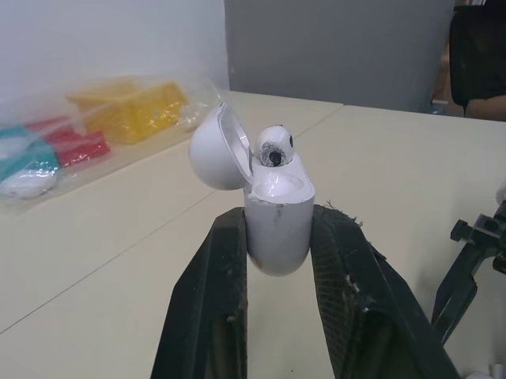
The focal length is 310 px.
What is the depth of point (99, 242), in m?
0.28
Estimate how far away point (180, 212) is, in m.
0.32
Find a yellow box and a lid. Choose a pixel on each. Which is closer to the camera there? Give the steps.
Yellow box: pixel (129, 112), depth ≈ 46.8 cm
Lid: pixel (220, 153), depth ≈ 7.9 cm
Compare the depths: 7.9 < 46.8
Answer: lid
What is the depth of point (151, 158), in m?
0.45
